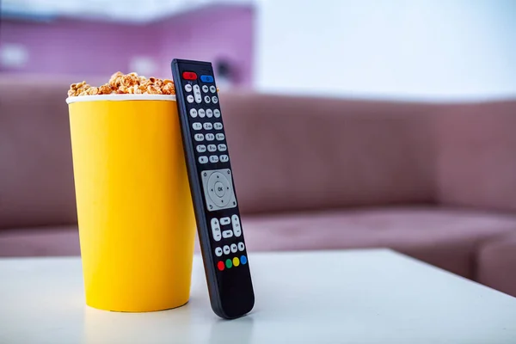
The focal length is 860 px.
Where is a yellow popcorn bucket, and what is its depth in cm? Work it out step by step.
Position in the image: (132, 201)
Edges: (119, 95), (144, 310)
Span in the image = √((144 - 119)² + (310 - 95)²) = 216 px
True span ≈ 18.7 cm
Distance = focal length × true span / span in the image = 860 × 18.7 / 216 = 74.5 cm
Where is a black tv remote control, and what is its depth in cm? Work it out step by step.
Position in the image: (213, 190)
Edges: (190, 61), (236, 316)
Span in the image = √((236 - 190)² + (316 - 61)²) = 259 px
True span ≈ 22.5 cm
Distance = focal length × true span / span in the image = 860 × 22.5 / 259 = 74.7 cm
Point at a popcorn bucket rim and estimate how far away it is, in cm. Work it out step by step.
Position in the image: (119, 98)
Edges: (66, 99), (175, 97)
Span in the image = √((175 - 66)² + (99 - 97)²) = 109 px
True span ≈ 9.5 cm
Distance = focal length × true span / span in the image = 860 × 9.5 / 109 = 75.0 cm
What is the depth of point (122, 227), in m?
0.743
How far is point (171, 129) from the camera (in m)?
0.750
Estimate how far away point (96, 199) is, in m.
0.749
